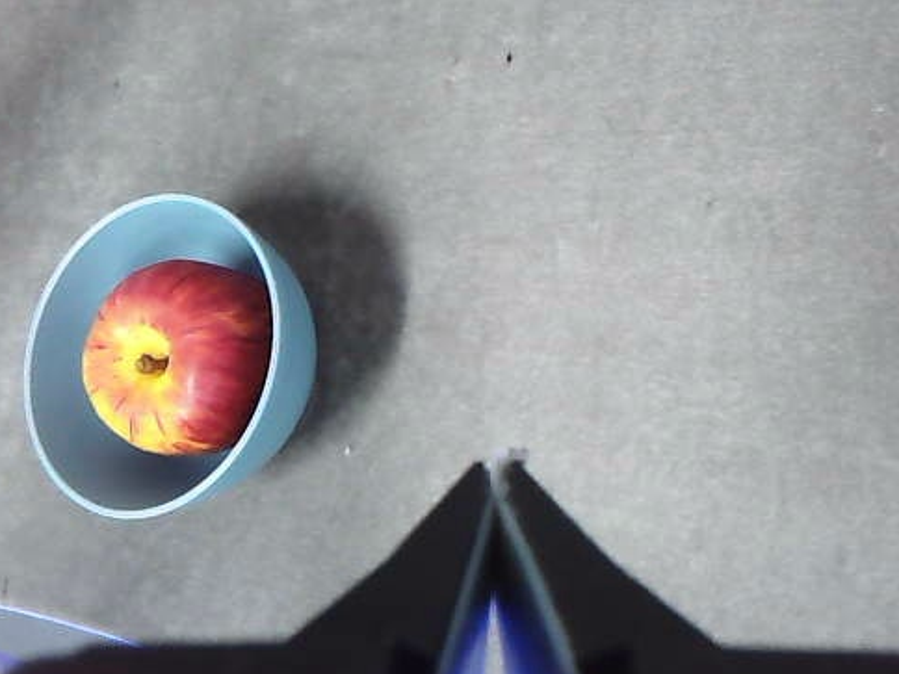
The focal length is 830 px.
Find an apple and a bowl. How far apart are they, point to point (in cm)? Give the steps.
Apple: pixel (177, 346), depth ≈ 29.5 cm
Bowl: pixel (106, 476), depth ≈ 32.8 cm
Offset across the image ≈ 6.5 cm
Depth offset = 32.8 - 29.5 = 3.3 cm
Total distance = √(offset across the image² + depth offset²) = √(6.5² + 3.3²) = 7.3 cm
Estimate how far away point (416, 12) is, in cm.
36.4
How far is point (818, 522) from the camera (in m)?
0.264
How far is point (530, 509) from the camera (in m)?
0.111
